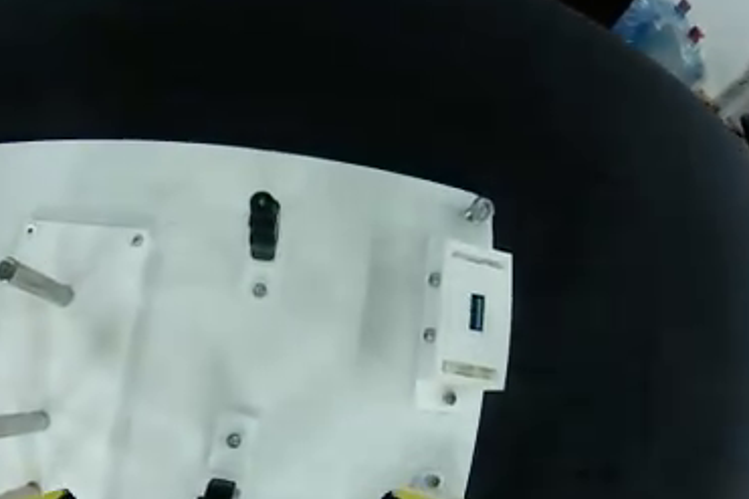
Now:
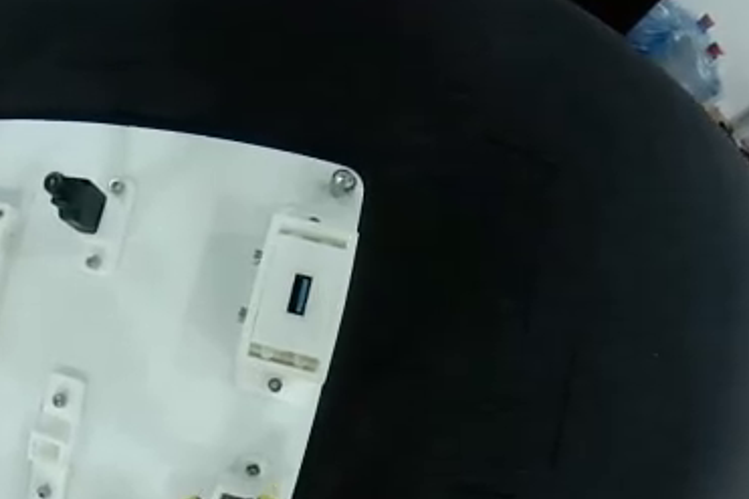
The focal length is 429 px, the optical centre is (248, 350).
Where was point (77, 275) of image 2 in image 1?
[240, 305]
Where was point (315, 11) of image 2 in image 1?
[407, 42]
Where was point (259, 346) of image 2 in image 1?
[447, 362]
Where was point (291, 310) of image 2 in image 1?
[472, 326]
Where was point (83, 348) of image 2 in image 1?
[253, 381]
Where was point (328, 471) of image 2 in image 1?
[485, 473]
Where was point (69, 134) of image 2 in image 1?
[198, 158]
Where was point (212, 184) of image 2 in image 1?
[365, 211]
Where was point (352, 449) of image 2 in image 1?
[503, 450]
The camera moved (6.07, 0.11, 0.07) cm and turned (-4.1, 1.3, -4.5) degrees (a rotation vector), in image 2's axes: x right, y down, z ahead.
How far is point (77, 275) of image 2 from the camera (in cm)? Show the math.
Match in image 1: (240, 305)
Lens distortion: too large to triangulate
Estimated depth: about 15.6 cm
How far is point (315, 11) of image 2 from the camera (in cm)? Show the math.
Match in image 1: (407, 42)
Lens distortion: too large to triangulate
Estimated depth: about 16.3 cm
